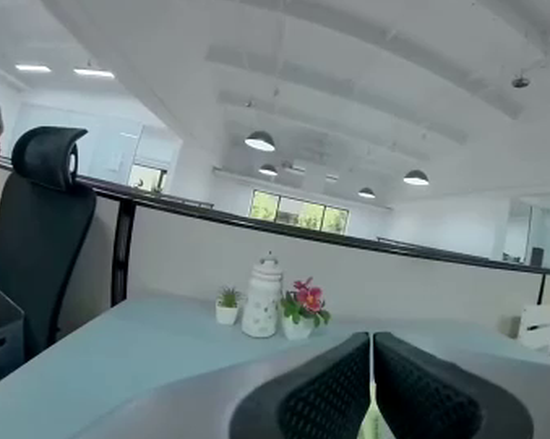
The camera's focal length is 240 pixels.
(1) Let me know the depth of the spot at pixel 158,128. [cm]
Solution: Close to 486.3 cm.
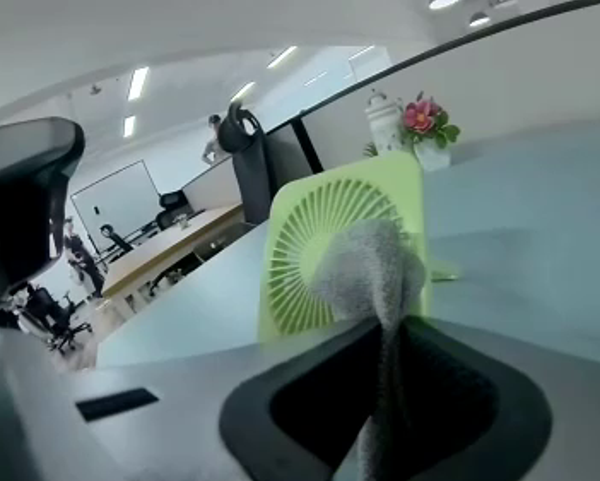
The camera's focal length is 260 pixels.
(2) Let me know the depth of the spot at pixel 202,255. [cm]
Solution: Close to 118.5 cm.
